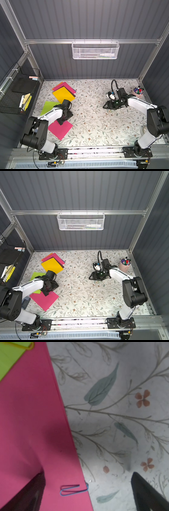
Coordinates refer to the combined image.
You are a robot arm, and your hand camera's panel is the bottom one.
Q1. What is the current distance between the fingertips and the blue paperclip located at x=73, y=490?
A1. about 0.8 in

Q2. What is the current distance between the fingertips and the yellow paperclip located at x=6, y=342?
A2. about 4.5 in

